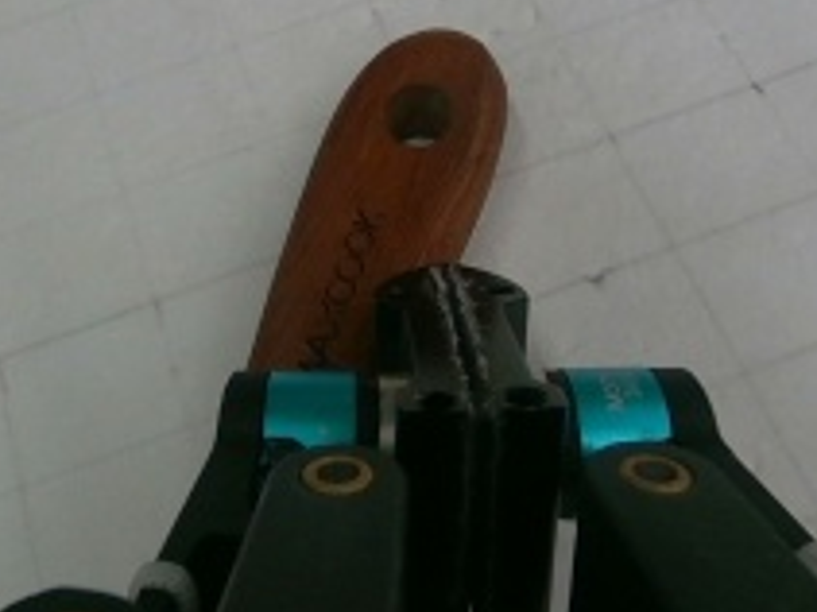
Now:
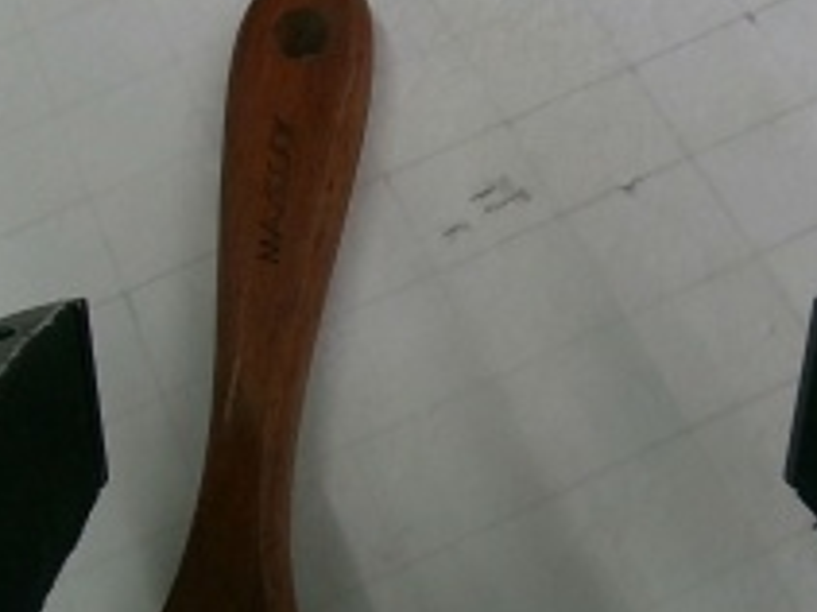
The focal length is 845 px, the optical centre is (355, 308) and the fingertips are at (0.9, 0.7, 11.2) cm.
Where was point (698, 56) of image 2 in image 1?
[693, 129]
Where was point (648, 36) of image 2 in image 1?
[635, 102]
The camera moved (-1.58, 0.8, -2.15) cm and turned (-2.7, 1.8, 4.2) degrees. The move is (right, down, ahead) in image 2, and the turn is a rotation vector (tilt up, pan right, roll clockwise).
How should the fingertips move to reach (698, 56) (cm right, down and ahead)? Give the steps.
Same point in image 1: (693, 129)
Lens distortion: small
With the camera's turn undone = (693, 129) rotated by (2.7, -1.8, -4.2) degrees = (651, 66)
Shift in x = 651 - 698 = -47 px
Pixels from centre = 651 - 355 = 296 px
Depth = (focal length × move right - pixels from centre × move ahead) / shift = (845 × (-1.58) - 296 × (-2.15)) / (-47) = (-1335.1 - (-636.4)) / (-47) = -698.7 / (-47) = 14.9 cm
Right of the camera = (x - centre x) × depth / focal length = (698 - 355) × 14.9 / 845 = 6.0 cm
Down from the camera = (y - centre y) × depth / focal length = (56 - 308) × 14.9 / 845 = -4.4 cm
From the fingertips = (right, down, depth) - fingertips = (6.0, -4.4, 14.9) - (0.9, 0.7, 11.2) = (5.1, -5.1, 3.7) cm
Between the fingers? no
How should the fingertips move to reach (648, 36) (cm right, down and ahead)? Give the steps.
Same point in image 1: (635, 102)
Lens distortion: small
With the camera's turn undone = (635, 102) rotated by (2.7, -1.8, -4.2) degrees = (592, 42)
Shift in x = 592 - 648 = -56 px
Pixels from centre = 592 - 355 = 237 px
Depth = (focal length × move right - pixels from centre × move ahead) / shift = (845 × (-1.58) - 237 × (-2.15)) / (-56) = (-1335.1 - (-509.55)) / (-56) = -825.55 / (-56) = 14.7 cm
Right of the camera = (x - centre x) × depth / focal length = (648 - 355) × 14.7 / 845 = 5.1 cm
Down from the camera = (y - centre y) × depth / focal length = (36 - 308) × 14.7 / 845 = -4.7 cm
From the fingertips = (right, down, depth) - fingertips = (5.1, -4.7, 14.7) - (0.9, 0.7, 11.2) = (4.2, -5.4, 3.5) cm
Between the fingers? no
